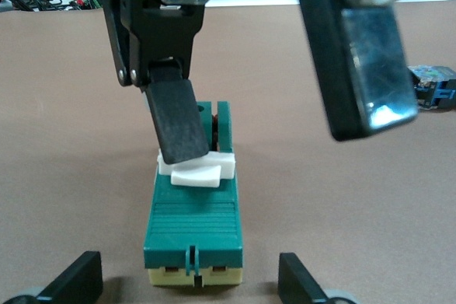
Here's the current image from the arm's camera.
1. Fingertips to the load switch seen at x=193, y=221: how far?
~4.1cm
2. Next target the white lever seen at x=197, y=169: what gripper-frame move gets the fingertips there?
right 0.4cm, up 5.6cm, back 1.1cm
